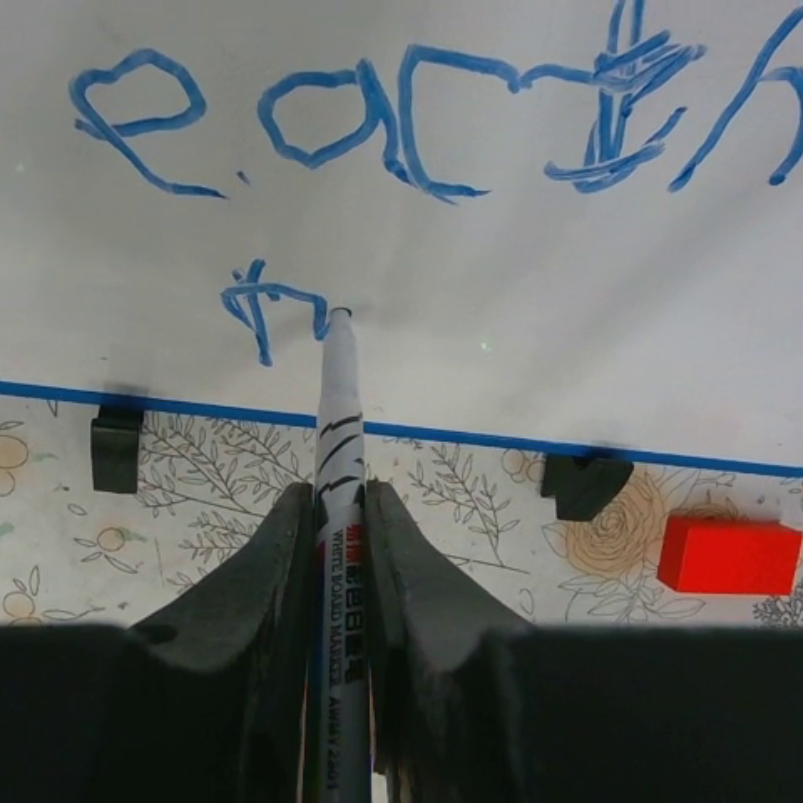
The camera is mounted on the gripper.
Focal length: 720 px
Input: To tow the red block at x=723, y=556 toward the nearer side edge of the picture, do you pull it right?
Output: yes
Input: Which direction, left or right, would you tug the whiteboard at x=658, y=213 to get it farther from the middle of the image?
Output: right
Input: If the camera rolled a full turn around its lens axis, which side of the image would the whiteboard at x=658, y=213 be on, right or left?
Output: right
